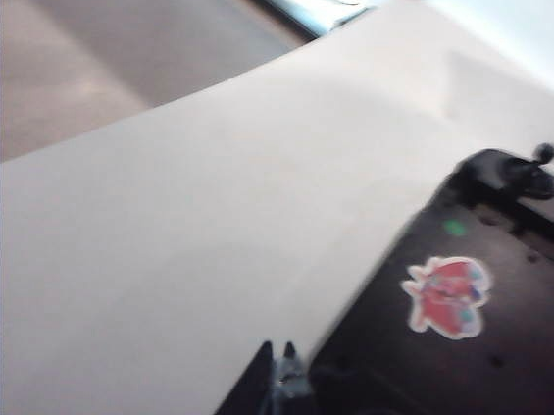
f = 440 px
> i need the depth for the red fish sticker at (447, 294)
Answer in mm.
approximately 184 mm
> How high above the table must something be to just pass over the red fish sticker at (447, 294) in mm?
approximately 28 mm
